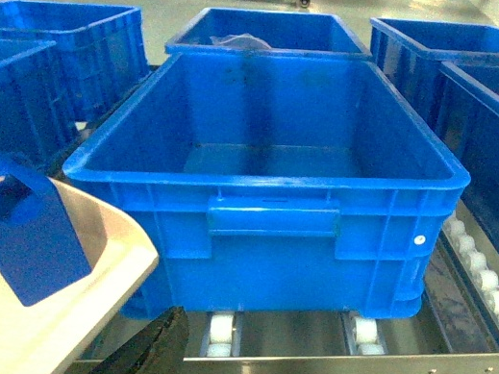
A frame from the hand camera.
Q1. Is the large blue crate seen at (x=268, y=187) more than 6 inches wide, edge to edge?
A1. yep

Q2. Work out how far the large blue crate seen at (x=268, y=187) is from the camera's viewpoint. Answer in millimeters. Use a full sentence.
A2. Seen from the camera, the large blue crate seen at (x=268, y=187) lies at a depth of 286 millimeters.

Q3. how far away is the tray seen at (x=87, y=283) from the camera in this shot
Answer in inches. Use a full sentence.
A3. Measured from the camera, the tray seen at (x=87, y=283) is 10.7 inches away.

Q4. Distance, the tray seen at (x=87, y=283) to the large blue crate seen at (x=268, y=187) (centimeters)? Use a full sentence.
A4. Taking depth into account, the tray seen at (x=87, y=283) and the large blue crate seen at (x=268, y=187) are 14.6 centimeters apart.

